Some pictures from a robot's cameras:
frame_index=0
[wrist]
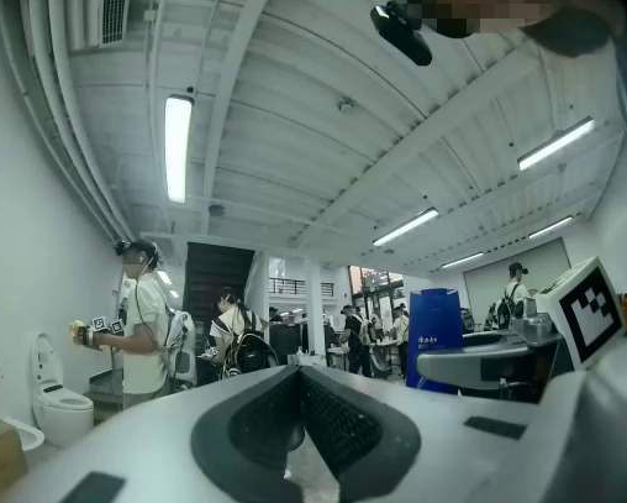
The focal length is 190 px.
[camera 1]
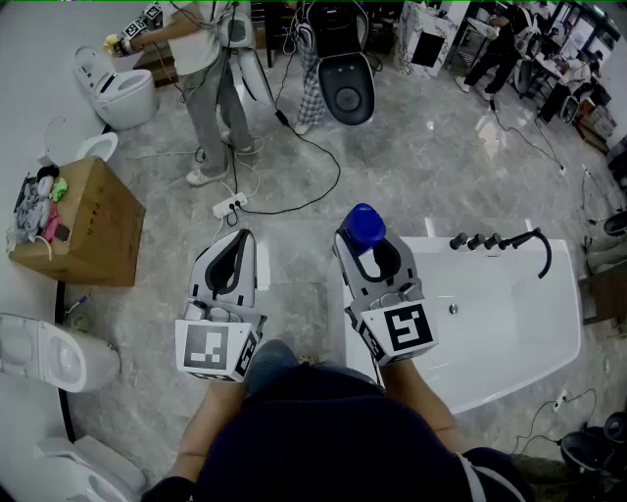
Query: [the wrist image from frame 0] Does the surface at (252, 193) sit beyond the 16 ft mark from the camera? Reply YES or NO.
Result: NO
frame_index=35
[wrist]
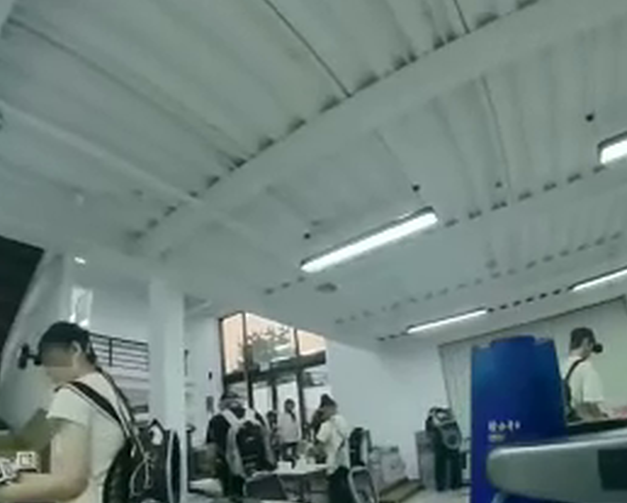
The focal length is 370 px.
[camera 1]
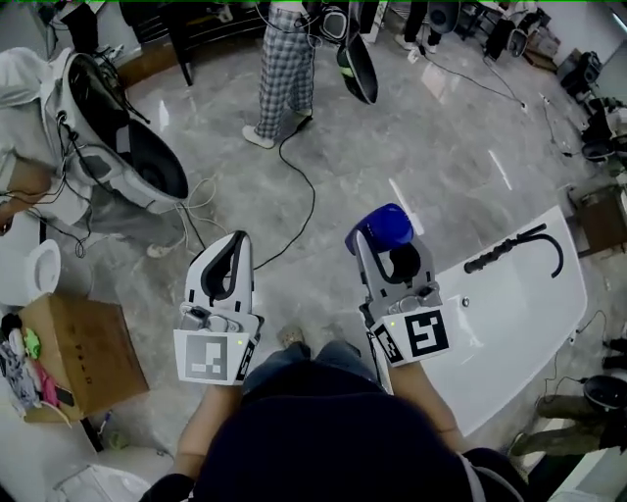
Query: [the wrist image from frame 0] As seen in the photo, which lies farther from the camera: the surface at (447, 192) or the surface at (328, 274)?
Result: surface at (328, 274)
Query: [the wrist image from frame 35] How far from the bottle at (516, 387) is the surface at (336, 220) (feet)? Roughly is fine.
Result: 10
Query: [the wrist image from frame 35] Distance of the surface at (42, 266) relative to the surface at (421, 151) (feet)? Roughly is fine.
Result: 11
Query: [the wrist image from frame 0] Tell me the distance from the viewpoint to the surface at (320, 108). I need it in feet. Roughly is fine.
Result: 5
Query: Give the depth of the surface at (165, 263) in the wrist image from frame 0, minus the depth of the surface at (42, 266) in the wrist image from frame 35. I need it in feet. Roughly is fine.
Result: 2
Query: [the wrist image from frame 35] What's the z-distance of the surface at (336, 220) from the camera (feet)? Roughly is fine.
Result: 11
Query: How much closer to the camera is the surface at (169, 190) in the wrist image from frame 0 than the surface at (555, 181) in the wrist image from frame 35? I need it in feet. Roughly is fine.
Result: 5
